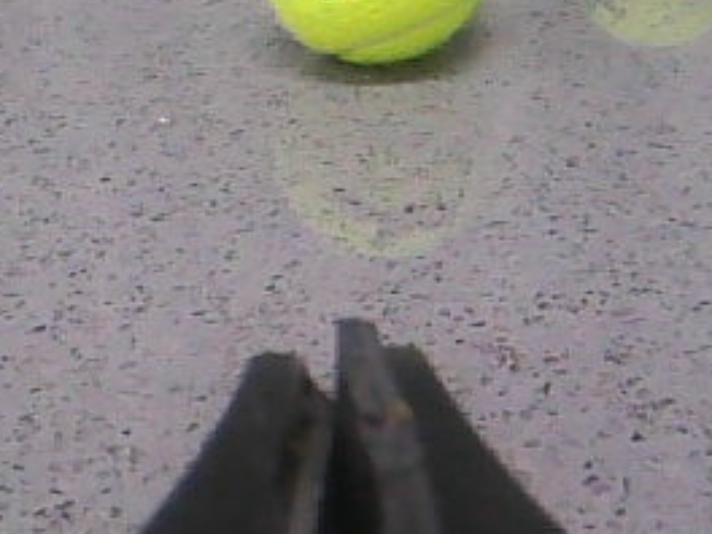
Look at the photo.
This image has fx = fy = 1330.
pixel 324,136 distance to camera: 33 cm
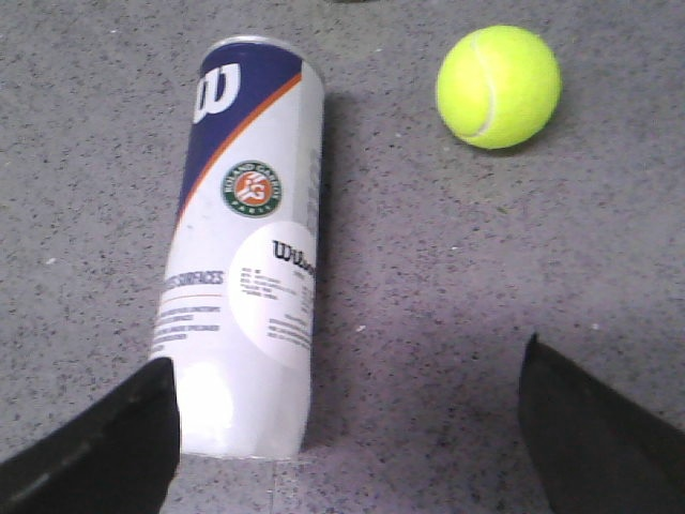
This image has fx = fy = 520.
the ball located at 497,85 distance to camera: 26 cm
